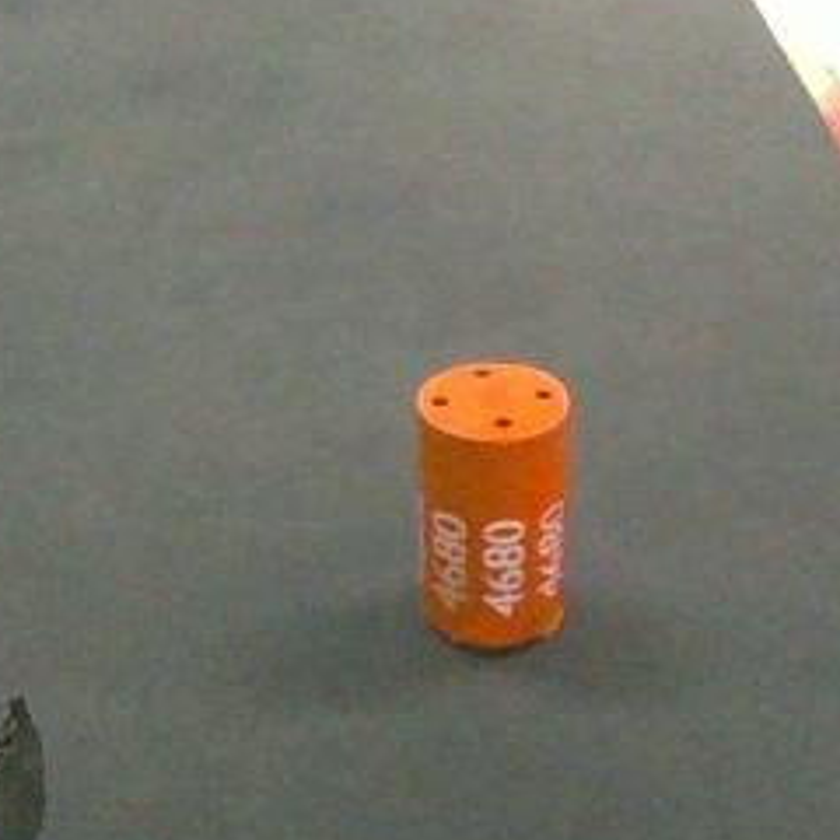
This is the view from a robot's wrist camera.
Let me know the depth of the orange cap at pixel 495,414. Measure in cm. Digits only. 40.5
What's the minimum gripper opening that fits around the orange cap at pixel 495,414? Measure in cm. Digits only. 4.2
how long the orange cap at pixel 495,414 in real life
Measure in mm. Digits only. 88
